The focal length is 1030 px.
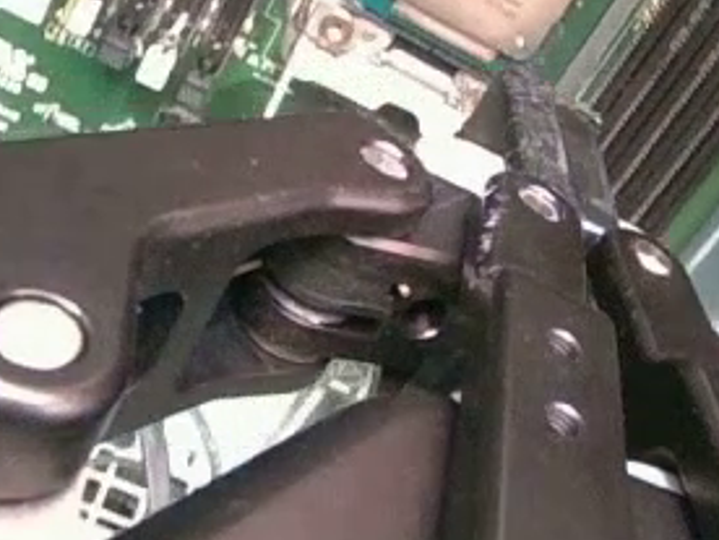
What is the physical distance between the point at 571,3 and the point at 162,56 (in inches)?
3.96

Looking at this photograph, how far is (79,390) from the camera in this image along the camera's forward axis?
6.9cm

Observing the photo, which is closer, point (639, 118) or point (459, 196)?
point (459, 196)

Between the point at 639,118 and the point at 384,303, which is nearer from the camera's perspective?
the point at 384,303

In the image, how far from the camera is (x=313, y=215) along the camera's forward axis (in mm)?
101

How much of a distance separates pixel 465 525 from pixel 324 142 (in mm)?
51

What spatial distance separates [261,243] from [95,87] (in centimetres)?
19.1

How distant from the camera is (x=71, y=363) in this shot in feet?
0.231

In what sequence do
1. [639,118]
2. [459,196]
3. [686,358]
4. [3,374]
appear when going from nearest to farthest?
[3,374] < [686,358] < [459,196] < [639,118]

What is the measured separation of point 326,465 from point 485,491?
0.012 metres

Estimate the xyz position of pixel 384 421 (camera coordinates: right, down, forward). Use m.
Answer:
(0.002, 0.012, 0.083)

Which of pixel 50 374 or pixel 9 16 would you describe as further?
pixel 9 16

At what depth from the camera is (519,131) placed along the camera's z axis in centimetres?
14.5

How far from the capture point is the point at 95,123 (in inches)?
11.06

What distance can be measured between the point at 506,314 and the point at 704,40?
18.4cm

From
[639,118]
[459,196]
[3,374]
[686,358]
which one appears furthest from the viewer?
[639,118]

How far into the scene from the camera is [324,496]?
0.074 m

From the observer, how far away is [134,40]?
250mm

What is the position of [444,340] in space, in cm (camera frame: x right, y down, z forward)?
(0.9, 0.7, 10.3)

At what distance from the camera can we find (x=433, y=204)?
0.392ft

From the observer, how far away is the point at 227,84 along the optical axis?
0.889 ft

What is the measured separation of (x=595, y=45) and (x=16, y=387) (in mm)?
214

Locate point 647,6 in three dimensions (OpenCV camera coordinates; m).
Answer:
(0.072, -0.066, 0.248)
